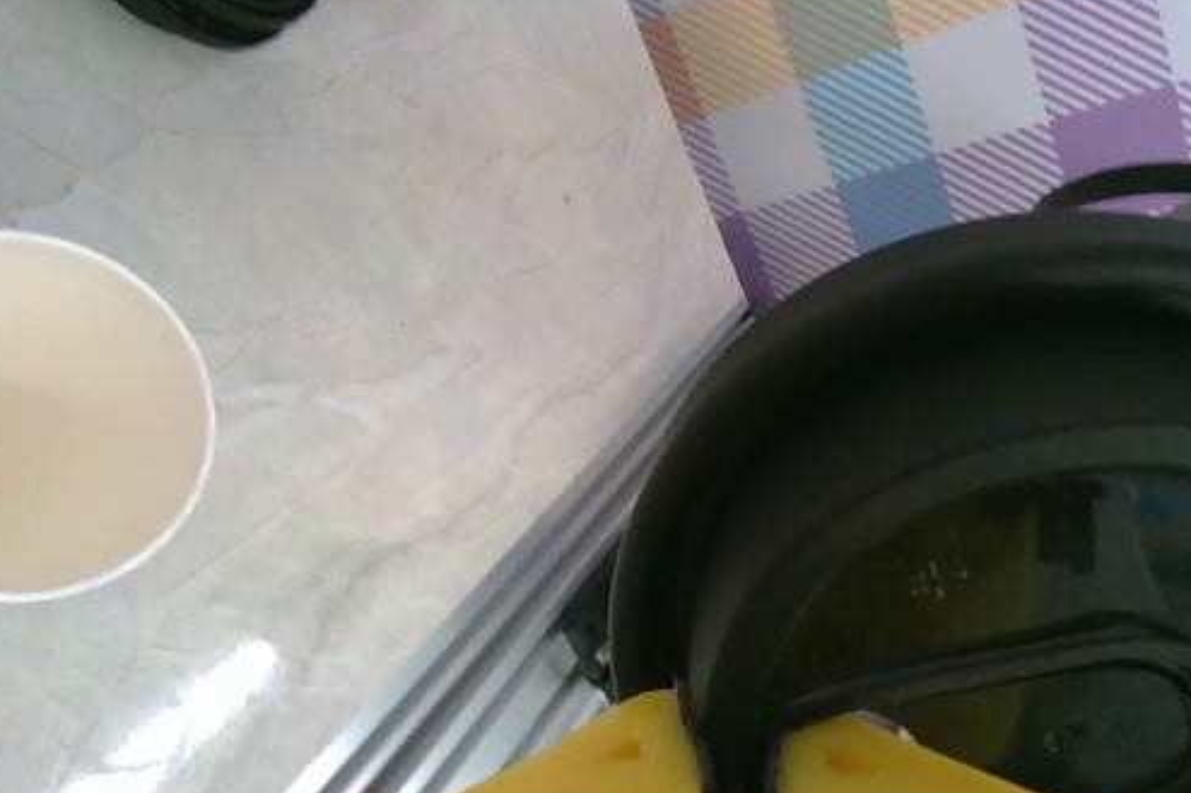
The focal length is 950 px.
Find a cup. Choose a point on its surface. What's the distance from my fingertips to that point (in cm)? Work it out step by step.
Where the fingertips would meet: pixel (749, 759), depth ≈ 9.3 cm
Cup: pixel (97, 398), depth ≈ 27.7 cm
Forward = object depth - fingertip depth = 27.7 - 9.3 = 18.4 cm
Right of the fingertips ≈ -19.1 cm
Down from the fingertips ≈ -3.6 cm
Total distance = √(forward² + right² + down²) = √(18.4² + (-19.1)² + (-3.6)²) = 26.8 cm
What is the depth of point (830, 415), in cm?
8.3
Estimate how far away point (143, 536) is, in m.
0.247
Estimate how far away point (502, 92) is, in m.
0.557
